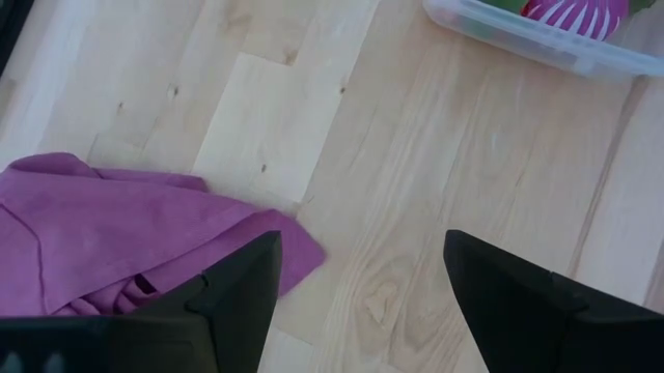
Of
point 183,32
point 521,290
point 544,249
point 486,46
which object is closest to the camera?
point 521,290

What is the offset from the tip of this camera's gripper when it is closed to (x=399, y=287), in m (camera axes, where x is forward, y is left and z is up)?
(0.126, -0.036, -0.050)

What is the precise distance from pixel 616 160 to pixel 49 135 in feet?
1.456

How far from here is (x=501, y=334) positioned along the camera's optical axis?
76 millimetres

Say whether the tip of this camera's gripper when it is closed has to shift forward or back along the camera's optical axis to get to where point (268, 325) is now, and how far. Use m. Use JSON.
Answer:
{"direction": "back", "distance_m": 0.018}

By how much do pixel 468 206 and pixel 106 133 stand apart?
29.6cm

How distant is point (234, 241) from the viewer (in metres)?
0.237

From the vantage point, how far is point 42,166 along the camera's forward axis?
230 mm

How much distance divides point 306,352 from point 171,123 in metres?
0.208

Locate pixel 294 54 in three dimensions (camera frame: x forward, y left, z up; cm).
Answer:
(26.5, 3.2, 10.7)

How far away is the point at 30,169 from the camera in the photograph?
0.226 metres

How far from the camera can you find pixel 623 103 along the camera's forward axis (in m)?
0.228

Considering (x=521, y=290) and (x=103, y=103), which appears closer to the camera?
(x=521, y=290)

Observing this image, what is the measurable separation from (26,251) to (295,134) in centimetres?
21.1

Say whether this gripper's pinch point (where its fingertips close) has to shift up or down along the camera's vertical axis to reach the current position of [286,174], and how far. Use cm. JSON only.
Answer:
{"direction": "up", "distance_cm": 3.1}

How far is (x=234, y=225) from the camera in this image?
0.768 ft

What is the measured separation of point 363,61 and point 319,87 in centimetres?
3.9

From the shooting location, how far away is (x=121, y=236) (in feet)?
0.782

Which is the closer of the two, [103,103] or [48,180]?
[48,180]

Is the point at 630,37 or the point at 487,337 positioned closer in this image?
the point at 487,337

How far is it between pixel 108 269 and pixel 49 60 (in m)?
0.207

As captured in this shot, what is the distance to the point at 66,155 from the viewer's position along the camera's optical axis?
24.2 cm

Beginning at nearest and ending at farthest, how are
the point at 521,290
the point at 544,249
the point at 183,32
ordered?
the point at 521,290, the point at 544,249, the point at 183,32

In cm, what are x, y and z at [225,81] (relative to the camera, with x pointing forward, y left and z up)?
(27.1, 8.8, 8.8)

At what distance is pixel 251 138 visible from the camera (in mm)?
262

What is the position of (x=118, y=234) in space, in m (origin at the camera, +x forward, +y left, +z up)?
(0.239, 0.155, -0.032)

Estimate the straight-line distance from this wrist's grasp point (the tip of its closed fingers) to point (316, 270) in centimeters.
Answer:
14.3
